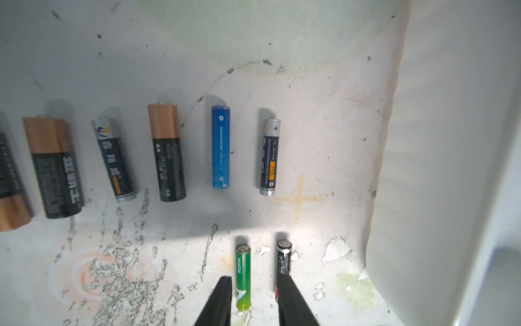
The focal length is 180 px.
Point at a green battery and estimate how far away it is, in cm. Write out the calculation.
Pixel: (243, 250)
Edge pixels: (243, 244), (243, 310)
Span in the image = 310 - 244 = 66 px
Real span: about 4.4 cm
Depth = focal length * real span / span in the image = 180 * 4.4 / 66 = 12.0 cm
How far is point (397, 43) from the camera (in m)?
0.109
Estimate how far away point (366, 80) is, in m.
0.111
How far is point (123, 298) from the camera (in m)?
0.123
